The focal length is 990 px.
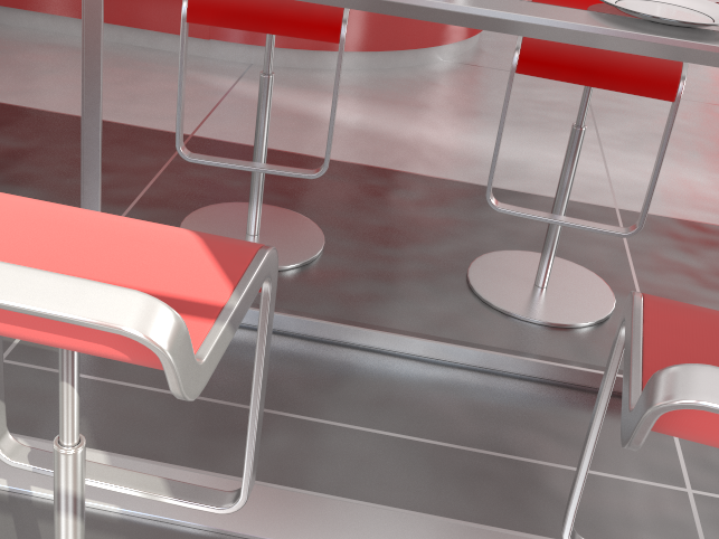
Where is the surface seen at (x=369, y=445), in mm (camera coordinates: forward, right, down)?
(2079, 21, 367)

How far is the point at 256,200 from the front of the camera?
2.78 meters

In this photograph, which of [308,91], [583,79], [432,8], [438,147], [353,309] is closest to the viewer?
[432,8]

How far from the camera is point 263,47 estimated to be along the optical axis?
4.29 m

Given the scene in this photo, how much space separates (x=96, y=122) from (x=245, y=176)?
1.03 meters

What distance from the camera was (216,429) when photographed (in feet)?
6.75

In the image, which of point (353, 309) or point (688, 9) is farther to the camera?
point (353, 309)

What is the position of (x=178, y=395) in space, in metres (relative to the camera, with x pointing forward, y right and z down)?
(0.91, -0.17, 0.12)

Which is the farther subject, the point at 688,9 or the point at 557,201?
the point at 557,201

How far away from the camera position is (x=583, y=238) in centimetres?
314

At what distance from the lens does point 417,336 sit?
7.93ft

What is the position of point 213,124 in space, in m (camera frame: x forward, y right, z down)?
(3.60, -0.54, -0.53)

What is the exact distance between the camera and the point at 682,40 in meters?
1.30

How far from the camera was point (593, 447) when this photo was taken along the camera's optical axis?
1358 mm

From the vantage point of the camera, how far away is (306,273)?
8.86 feet

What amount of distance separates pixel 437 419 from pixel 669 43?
111 centimetres

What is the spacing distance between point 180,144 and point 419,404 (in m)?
0.91

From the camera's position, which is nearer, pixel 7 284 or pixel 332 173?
pixel 7 284

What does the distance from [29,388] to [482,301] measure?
1.20 meters

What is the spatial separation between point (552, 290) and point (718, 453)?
2.32 feet

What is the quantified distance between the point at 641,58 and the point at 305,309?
3.34 feet

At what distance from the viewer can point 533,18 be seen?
4.31 ft

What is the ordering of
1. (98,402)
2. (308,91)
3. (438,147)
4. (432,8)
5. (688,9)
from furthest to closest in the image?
(308,91) > (438,147) > (98,402) > (688,9) > (432,8)
